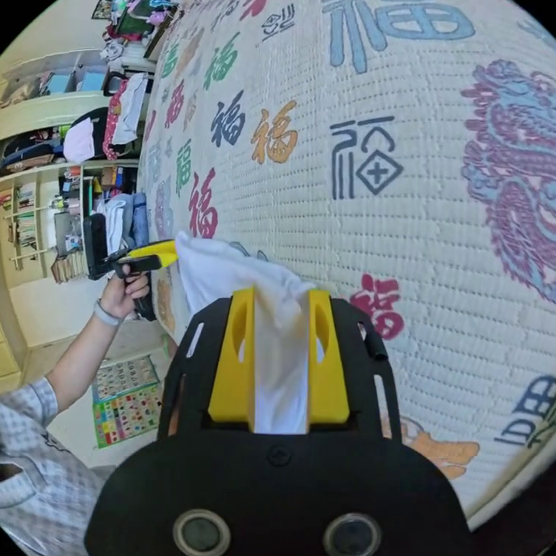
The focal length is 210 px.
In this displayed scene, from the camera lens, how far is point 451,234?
86 millimetres

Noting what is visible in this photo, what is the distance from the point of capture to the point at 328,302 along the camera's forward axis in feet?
0.34

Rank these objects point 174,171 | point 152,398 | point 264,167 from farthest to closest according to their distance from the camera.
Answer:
point 152,398 → point 174,171 → point 264,167

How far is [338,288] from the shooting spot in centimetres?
14.4

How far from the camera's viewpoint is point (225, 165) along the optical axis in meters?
0.22

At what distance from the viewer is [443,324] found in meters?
0.09

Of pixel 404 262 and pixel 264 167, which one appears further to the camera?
pixel 264 167

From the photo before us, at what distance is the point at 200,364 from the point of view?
7.3cm

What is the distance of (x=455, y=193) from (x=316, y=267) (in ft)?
0.35

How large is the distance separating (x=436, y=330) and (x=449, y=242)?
0.05 m

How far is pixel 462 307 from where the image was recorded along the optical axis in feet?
0.28

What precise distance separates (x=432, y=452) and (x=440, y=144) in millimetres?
210

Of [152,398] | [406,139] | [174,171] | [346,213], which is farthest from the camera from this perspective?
[152,398]

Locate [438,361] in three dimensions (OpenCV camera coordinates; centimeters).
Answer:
(9.8, 4.9, 9.7)

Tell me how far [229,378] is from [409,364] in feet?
0.37

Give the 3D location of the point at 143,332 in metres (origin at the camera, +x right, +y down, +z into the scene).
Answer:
(-1.570, 0.599, 2.075)

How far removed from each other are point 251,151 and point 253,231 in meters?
0.08

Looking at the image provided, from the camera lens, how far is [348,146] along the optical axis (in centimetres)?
11.9

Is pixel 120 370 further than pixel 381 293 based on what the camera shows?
Yes

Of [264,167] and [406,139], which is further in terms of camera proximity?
[264,167]

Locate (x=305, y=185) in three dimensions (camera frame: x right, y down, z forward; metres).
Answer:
(0.020, -0.070, 0.149)

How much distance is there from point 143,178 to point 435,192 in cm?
78.2

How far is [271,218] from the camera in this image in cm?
18.0
